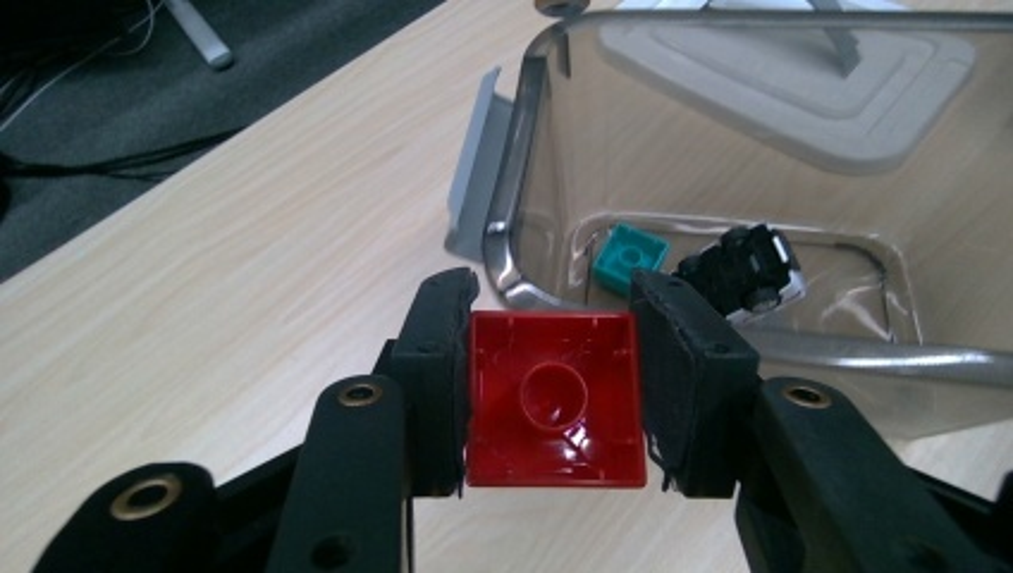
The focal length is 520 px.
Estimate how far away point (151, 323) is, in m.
0.33
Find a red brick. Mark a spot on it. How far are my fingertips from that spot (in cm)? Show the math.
Where the fingertips would meet: pixel (550, 321), depth ≈ 11.4 cm
Red brick: pixel (550, 397), depth ≈ 9.5 cm
Ahead = object depth - fingertip depth = 9.5 - 11.4 = -1.9 cm
Right of the fingertips ≈ -0.1 cm
Down from the fingertips ≈ 1.3 cm
Distance = √(ahead² + right² + down²) = √((-1.9)² + (-0.1)² + 1.3²) = 2.3 cm
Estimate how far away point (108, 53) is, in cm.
158.6
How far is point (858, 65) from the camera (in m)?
0.23
